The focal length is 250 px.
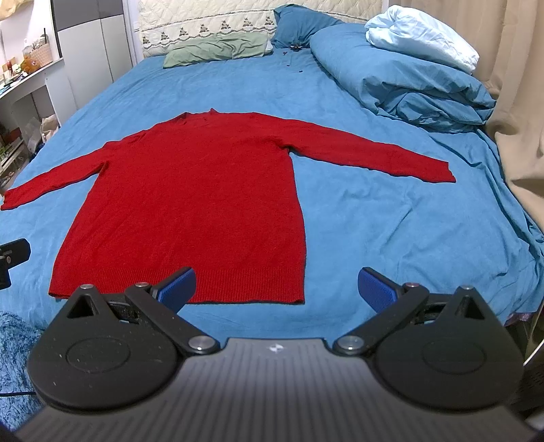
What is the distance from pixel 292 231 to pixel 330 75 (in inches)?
33.53

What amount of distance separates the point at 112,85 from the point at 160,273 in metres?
1.264

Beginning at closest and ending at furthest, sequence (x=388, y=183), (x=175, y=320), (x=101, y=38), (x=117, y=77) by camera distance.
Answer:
(x=175, y=320) → (x=388, y=183) → (x=101, y=38) → (x=117, y=77)

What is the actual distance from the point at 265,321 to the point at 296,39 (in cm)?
163.2

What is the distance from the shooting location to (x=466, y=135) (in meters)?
0.648

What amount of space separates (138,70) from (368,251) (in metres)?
1.554

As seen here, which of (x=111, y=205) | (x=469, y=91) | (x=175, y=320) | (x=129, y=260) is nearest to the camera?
(x=175, y=320)

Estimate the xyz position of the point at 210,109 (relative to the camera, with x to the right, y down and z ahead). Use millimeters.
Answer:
(-186, -289, 653)

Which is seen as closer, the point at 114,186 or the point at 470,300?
the point at 470,300

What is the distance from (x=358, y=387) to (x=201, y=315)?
0.254 metres

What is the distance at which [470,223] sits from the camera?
36.9 cm

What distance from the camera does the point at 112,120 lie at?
705 millimetres

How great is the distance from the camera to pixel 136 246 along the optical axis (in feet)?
1.026

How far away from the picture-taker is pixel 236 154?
18.70 inches

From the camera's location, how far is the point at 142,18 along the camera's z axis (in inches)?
49.12

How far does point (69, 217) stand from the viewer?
346mm

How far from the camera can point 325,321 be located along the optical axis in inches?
10.37

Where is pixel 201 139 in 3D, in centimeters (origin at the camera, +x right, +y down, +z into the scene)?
(-17.0, -16.4, 53.2)

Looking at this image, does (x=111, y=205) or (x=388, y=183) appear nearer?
(x=111, y=205)

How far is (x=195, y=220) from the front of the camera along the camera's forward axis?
35.3cm

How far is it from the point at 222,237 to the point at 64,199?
372 millimetres

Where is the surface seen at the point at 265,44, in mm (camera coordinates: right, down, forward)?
(-68, -943, 1193)

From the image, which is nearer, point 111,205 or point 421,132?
point 111,205
